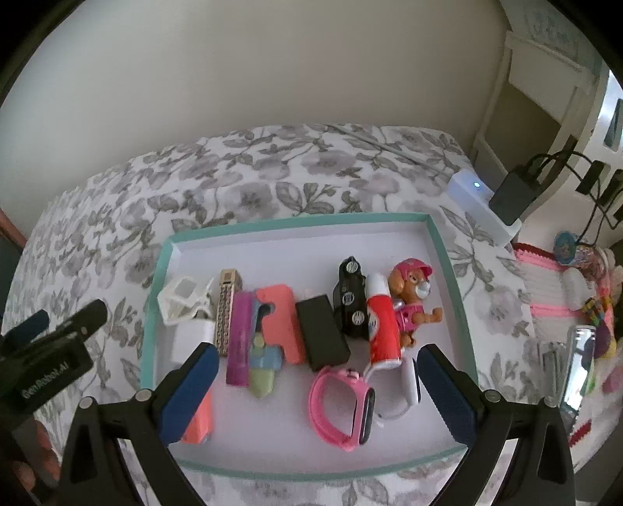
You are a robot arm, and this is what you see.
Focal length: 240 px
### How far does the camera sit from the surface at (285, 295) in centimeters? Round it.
around 20 cm

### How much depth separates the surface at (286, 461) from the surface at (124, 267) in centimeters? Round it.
around 10 cm

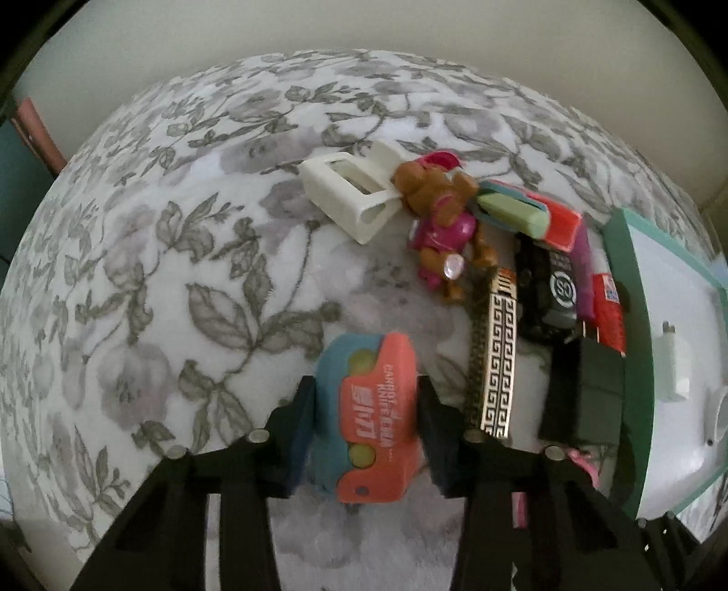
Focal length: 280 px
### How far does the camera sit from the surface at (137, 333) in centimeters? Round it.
around 13 cm

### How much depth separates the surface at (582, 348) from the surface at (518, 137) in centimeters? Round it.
around 8 cm

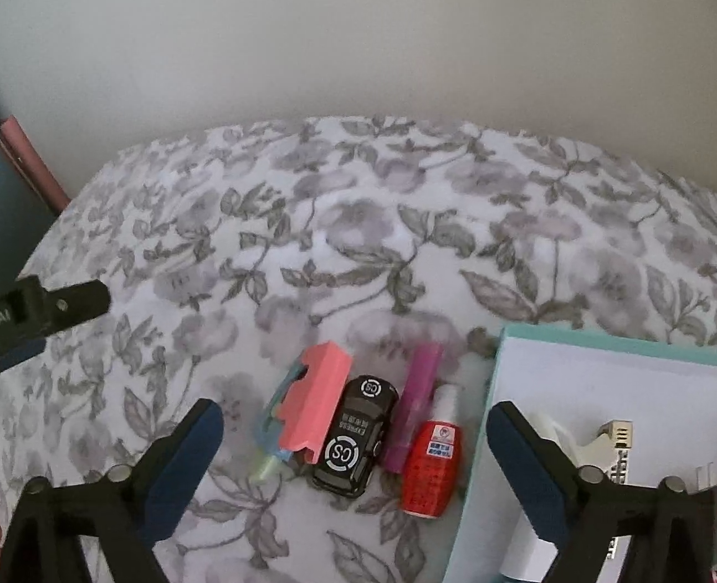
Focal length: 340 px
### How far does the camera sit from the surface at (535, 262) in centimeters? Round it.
around 23 cm

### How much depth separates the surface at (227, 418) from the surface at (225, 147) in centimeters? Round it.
around 23 cm

